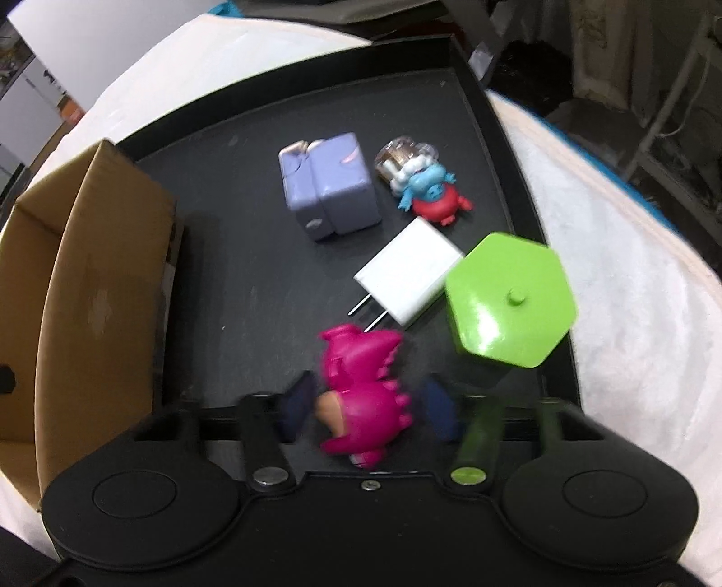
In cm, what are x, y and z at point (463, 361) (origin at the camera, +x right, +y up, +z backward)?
(4.4, -3.0, -15.2)

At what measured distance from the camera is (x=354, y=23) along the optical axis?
1.033 ft

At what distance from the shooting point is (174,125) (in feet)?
0.730

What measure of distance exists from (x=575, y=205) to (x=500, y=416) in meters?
0.139

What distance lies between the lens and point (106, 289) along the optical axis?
0.125m

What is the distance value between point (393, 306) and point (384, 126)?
127 millimetres

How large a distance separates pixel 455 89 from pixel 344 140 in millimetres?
112

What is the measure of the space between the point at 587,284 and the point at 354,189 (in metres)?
0.125

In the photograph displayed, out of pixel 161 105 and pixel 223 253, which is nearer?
pixel 223 253

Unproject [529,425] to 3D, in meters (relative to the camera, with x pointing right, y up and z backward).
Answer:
(0.043, -0.034, -0.079)

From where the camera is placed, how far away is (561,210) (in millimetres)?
159

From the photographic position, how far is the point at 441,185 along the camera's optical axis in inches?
6.42

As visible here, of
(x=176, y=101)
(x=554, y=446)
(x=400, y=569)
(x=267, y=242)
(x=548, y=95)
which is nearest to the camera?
(x=400, y=569)

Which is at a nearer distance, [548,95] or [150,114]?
[150,114]

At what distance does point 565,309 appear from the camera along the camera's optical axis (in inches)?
4.36

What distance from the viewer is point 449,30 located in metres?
0.452

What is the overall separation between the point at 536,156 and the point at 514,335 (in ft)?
0.400

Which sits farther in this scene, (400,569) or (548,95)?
(548,95)

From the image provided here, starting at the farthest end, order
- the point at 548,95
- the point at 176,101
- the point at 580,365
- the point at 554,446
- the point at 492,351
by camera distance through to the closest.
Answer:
the point at 548,95 → the point at 176,101 → the point at 580,365 → the point at 492,351 → the point at 554,446

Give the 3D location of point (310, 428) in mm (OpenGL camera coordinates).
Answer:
(-29, -63, -152)

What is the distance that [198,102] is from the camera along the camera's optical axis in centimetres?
20.8

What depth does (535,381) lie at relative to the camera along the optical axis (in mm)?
143

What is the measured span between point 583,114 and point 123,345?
720mm
